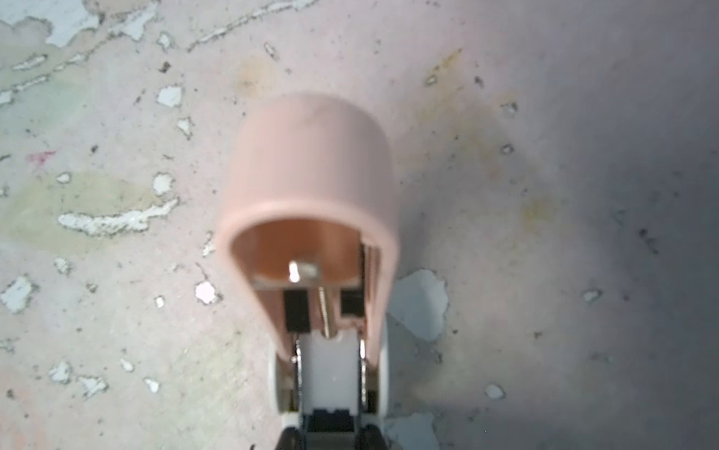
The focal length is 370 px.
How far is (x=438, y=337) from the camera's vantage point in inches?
4.18

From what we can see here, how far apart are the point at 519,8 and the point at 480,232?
0.060 meters

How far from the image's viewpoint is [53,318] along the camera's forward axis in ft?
0.354

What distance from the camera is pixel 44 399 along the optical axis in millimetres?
107

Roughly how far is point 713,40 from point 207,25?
140 mm

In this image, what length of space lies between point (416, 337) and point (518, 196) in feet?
0.153

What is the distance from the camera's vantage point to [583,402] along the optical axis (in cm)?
10.5

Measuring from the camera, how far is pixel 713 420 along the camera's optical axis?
0.343 feet

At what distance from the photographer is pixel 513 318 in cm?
10.6

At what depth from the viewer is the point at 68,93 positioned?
0.363ft

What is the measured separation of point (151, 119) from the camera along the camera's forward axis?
0.360ft

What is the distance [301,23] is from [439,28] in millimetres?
40

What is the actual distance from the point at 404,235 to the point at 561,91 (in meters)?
0.056

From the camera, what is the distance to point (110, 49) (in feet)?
0.364

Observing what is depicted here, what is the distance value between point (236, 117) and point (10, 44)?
81 millimetres

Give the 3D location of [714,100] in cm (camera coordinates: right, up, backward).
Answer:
(9.3, 3.1, -10.8)

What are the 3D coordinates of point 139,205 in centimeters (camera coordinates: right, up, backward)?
(-6.9, 0.6, -10.9)

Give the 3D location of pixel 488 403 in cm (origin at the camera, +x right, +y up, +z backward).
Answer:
(3.5, -4.7, -10.5)
